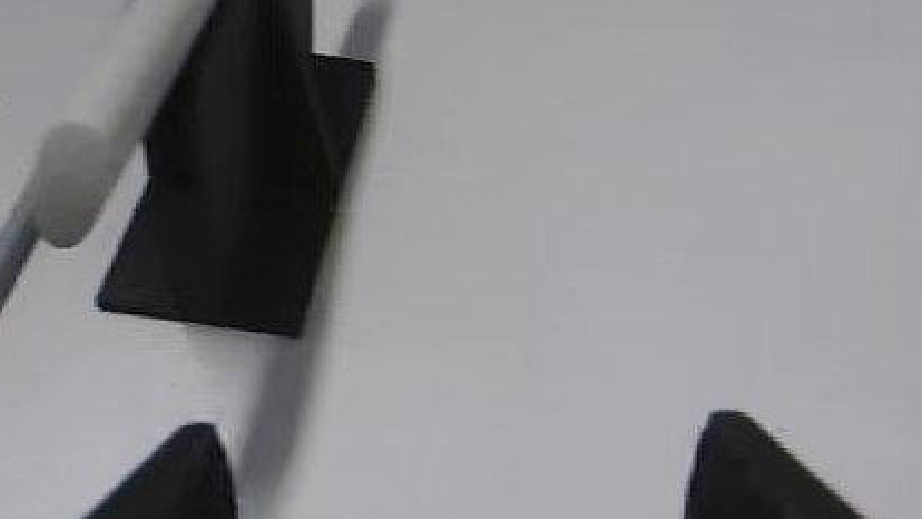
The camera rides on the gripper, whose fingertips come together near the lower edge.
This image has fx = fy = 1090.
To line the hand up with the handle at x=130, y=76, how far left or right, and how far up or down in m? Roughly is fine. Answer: left: 0.08, then up: 0.00
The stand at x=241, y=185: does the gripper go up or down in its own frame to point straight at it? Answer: down
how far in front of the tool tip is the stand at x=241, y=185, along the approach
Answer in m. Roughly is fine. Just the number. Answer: 0.28
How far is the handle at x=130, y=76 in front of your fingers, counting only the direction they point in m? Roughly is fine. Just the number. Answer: 0.18
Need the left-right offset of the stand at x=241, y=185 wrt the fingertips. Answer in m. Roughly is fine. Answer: left: 0.08
